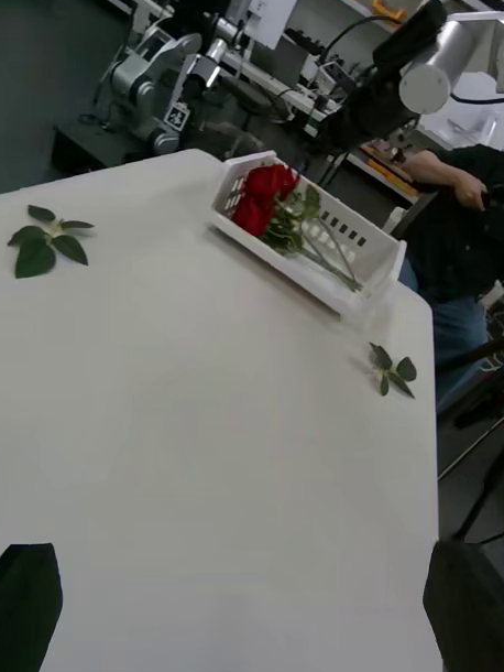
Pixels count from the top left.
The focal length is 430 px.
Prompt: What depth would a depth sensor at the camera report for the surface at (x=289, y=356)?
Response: Around 0.643 meters.

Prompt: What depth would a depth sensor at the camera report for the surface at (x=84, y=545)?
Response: Around 0.329 meters.

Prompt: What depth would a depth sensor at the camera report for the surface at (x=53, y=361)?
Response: Around 0.438 meters.

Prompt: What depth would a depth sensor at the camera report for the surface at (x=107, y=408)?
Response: Around 0.428 meters.

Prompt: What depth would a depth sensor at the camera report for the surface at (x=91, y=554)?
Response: Around 0.327 meters.

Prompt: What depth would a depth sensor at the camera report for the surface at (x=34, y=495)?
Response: Around 0.338 meters.

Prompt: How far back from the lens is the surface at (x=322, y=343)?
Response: Around 0.713 meters.

